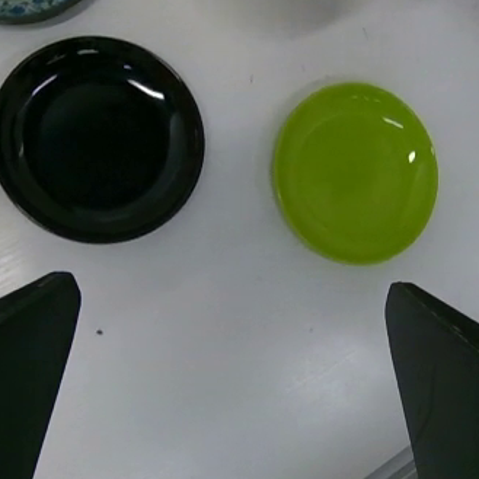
Q1. If this photo were rotated a quarter turn anticlockwise, which part would the black plate @ (96, 139) end up in, top or bottom?
A1. bottom

Q2. Of two statements, 'the black plate @ (96, 139) is left of the centre' and 'the black plate @ (96, 139) is right of the centre', which is true, the first or the second?
A2. the first

Q3. If this photo were flipped vertically, which side would the lime green plate @ (354, 172) be on, right or left?
A3. right

